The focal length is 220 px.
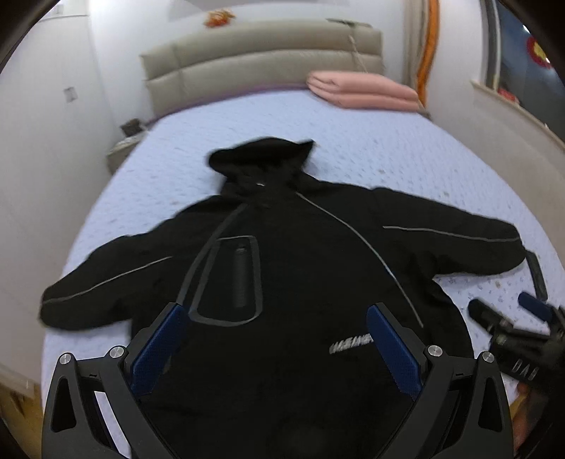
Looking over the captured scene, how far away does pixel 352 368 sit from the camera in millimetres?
236

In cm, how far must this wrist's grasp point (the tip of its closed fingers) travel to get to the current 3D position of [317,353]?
17.5

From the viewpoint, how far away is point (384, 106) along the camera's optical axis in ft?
3.21

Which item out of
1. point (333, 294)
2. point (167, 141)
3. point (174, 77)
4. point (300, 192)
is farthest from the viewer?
point (174, 77)

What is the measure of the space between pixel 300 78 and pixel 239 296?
1581 mm

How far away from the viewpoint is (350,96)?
94.8 cm

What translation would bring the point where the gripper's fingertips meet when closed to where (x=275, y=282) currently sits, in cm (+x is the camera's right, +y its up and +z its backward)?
(-0.5, -2.9, -21.0)

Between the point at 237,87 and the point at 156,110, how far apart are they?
641mm

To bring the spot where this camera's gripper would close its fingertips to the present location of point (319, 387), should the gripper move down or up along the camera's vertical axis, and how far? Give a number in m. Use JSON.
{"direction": "down", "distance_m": 0.146}

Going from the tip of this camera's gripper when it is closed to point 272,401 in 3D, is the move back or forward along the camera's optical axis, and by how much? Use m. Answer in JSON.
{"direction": "forward", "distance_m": 0.089}

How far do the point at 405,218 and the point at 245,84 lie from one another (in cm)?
144.4

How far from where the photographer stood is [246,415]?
20.7cm

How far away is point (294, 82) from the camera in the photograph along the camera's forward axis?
1271 millimetres

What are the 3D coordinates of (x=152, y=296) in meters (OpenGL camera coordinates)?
(-0.216, -0.093, -0.318)

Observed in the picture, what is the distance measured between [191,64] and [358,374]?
72.40 inches

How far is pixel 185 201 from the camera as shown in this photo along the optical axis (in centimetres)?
53.7

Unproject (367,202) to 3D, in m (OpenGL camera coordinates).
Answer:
(0.194, 0.087, -0.448)

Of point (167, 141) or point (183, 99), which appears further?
point (183, 99)

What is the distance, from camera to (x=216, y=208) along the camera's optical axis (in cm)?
46.8

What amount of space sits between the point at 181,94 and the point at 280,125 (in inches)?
39.05

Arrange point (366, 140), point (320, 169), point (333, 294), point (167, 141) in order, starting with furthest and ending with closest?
1. point (167, 141)
2. point (366, 140)
3. point (320, 169)
4. point (333, 294)

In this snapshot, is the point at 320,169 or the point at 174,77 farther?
the point at 174,77

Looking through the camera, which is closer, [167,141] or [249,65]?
[167,141]

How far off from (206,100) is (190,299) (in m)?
1.52

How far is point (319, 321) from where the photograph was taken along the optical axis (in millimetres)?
287

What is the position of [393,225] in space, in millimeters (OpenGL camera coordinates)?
(230, 33, -396)

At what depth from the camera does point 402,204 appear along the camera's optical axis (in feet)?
1.44
